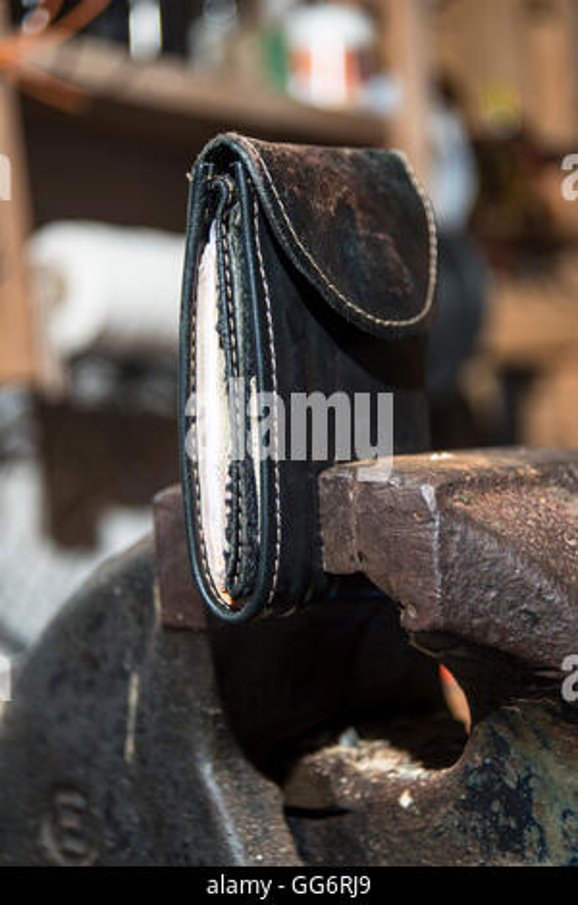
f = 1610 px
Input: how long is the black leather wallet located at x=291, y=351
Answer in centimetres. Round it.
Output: Approximately 10 cm.
